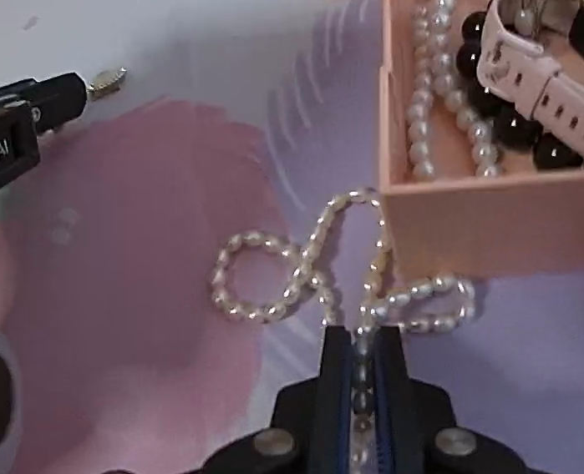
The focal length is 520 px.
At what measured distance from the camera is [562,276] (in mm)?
128

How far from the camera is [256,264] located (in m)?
0.16

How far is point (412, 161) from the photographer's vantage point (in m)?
0.15

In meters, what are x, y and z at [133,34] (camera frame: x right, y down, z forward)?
(-0.083, -0.100, 0.236)

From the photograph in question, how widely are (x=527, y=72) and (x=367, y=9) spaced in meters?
0.10

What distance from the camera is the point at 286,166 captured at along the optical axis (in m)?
0.17

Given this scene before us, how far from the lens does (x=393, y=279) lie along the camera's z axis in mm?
142

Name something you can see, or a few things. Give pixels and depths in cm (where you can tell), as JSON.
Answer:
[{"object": "pink box", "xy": [525, 218], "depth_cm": 10.4}, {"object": "pearl necklace", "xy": [275, 280]}, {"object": "pearl strand", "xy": [429, 68]}, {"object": "pink-strapped watch", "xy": [567, 88], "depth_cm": 11.5}]

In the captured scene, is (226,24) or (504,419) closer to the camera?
(504,419)

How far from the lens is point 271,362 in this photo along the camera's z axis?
0.466 feet

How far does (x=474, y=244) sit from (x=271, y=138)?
0.09 meters

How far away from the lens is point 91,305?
168mm

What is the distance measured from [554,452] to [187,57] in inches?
8.04

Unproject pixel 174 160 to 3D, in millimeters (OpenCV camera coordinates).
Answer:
(-45, -28, 187)

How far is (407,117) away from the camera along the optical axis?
6.15 inches

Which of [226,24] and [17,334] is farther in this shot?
[226,24]

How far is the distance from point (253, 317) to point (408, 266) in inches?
1.90

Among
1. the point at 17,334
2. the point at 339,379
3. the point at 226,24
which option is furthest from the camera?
the point at 226,24
